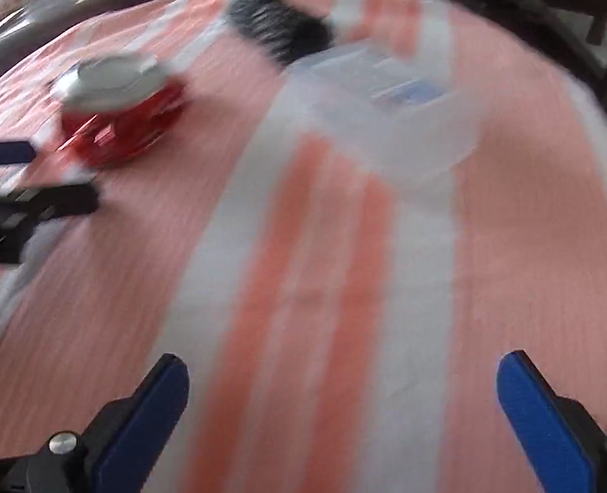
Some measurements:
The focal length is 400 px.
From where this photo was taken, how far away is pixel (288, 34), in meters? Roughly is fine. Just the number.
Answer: 0.23
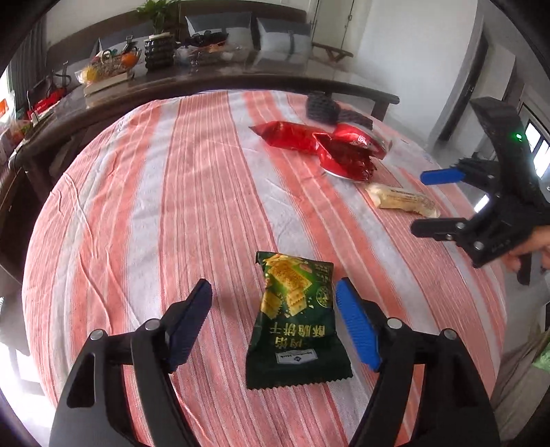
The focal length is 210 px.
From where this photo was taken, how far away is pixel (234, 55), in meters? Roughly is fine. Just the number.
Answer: 0.47
